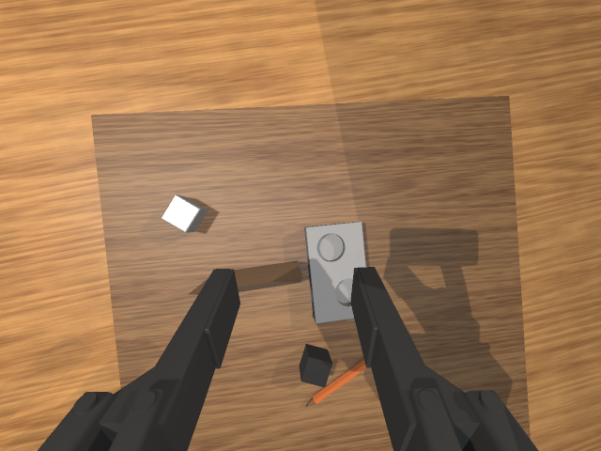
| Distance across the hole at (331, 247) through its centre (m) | 0.027 |
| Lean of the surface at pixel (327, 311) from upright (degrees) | 90 |
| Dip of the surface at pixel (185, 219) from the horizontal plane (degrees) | 1 |
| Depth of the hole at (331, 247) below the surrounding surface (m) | 0.007 |
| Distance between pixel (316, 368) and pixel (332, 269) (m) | 0.092 |
